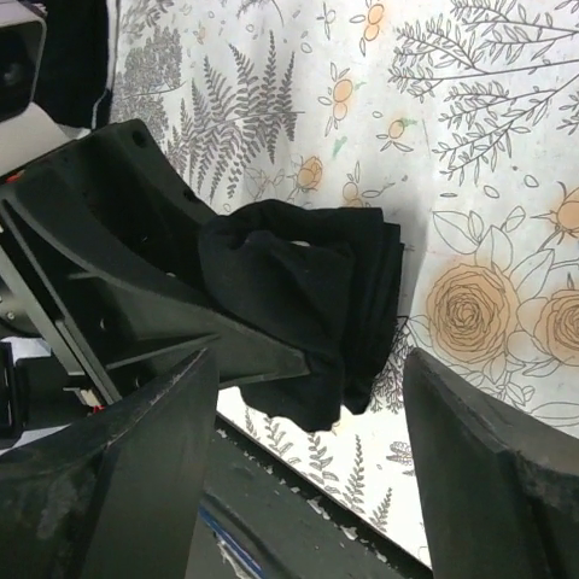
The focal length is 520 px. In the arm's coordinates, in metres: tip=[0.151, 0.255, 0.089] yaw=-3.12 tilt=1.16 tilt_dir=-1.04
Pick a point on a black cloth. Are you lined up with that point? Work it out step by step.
Black cloth: pixel (300, 265)
Where the gripper would land if lowered vertically: (468, 348)
Gap right in the image ≈ -0.027 m
Gap up in the image ≈ 0.031 m
Image right, in the arm's axes = (cos(yaw), sin(yaw)) = (cos(-3.12), sin(-3.12)) = (-1.000, -0.022)
Image up, in the arm's axes = (-sin(yaw), cos(yaw)) = (0.022, -1.000)
Move = gap right × image right + gap up × image up = -0.027 × (-1.000, -0.022) + 0.031 × (0.022, -1.000) = (0.028, -0.030) m
Goal = tip + move = (0.151, 0.255) + (0.028, -0.030) = (0.179, 0.225) m
Length of the move = √(0.028² + (-0.030)²) = 0.041 m
Lined up (within 0.02 m)? 0.041 ≥ 0.02, so no
